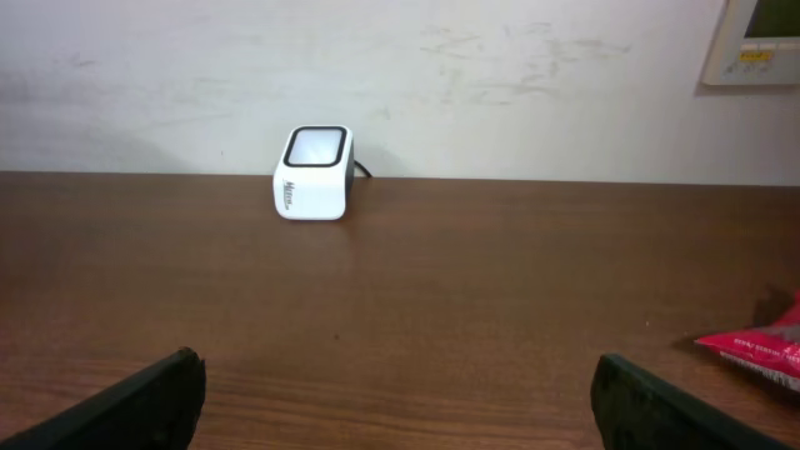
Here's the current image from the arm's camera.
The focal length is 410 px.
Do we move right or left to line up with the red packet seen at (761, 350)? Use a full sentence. Compared with the jaws, the red packet seen at (761, 350) is off to the right.
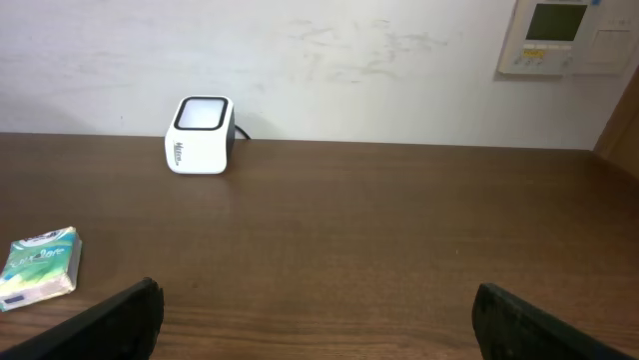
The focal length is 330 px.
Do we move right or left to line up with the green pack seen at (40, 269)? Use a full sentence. Compared with the jaws, the green pack seen at (40, 269) is off to the left.
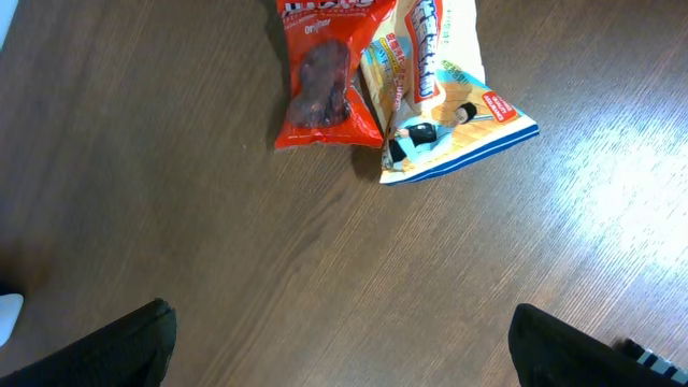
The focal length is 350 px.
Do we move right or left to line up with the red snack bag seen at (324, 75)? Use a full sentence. Compared with the jaws, the red snack bag seen at (324, 75) is off to the left.
